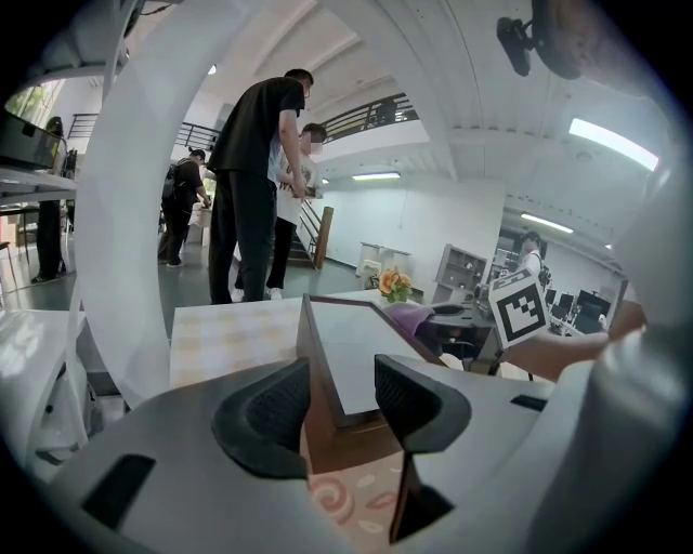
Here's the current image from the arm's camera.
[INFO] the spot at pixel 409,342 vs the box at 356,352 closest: The box at 356,352.
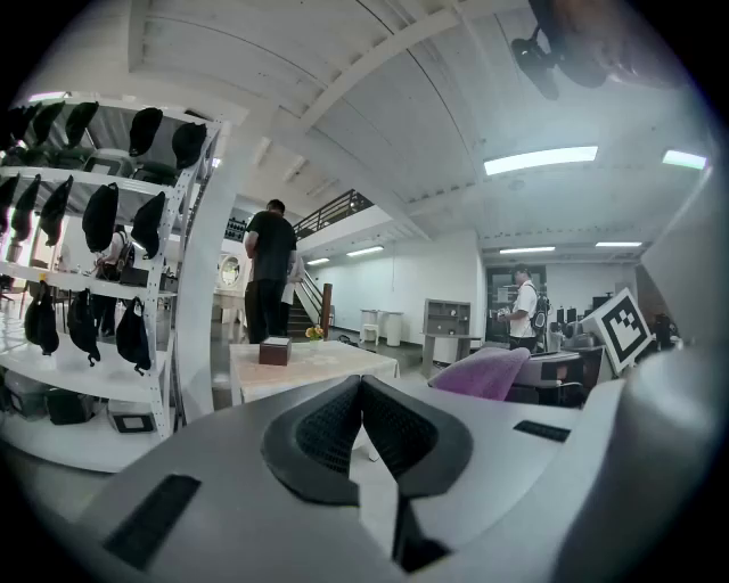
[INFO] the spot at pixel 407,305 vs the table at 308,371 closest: The table at 308,371.
